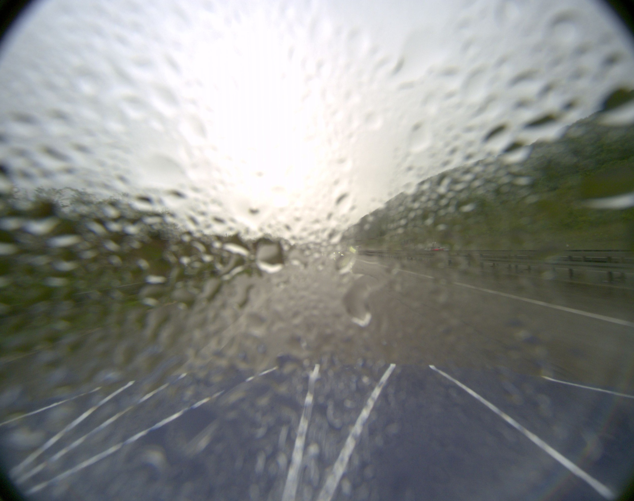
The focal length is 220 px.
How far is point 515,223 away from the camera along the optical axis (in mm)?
43766

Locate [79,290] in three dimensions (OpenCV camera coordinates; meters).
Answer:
(-8.94, 1.38, 8.32)

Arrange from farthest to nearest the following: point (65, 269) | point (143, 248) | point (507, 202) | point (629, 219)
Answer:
point (507, 202) → point (629, 219) → point (143, 248) → point (65, 269)

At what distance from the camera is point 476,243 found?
48.9 m

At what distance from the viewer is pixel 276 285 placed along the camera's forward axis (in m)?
11.2

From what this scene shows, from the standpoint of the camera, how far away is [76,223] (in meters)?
12.3

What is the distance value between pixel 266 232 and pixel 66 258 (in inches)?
1666

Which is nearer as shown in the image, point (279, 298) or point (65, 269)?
point (279, 298)

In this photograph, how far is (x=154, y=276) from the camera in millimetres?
12307

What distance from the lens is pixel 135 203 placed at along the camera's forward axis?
57.5ft

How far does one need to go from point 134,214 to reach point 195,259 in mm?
5149

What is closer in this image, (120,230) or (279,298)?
(279,298)

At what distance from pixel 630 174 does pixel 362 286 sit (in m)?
63.0

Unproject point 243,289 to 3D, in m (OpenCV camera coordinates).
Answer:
(-3.36, 1.64, 9.93)

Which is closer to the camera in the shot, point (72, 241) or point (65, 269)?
point (65, 269)

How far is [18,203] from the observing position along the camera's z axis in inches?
401

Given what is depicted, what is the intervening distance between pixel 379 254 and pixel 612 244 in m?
27.4

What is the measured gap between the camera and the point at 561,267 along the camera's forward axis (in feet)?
32.3

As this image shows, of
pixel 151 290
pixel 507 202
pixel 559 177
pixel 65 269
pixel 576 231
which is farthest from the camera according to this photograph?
pixel 507 202

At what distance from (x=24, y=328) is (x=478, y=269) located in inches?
777

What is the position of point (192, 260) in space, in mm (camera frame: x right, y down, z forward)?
(-9941, 577, 17658)

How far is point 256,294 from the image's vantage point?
8.76 m

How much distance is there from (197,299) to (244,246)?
1097 inches
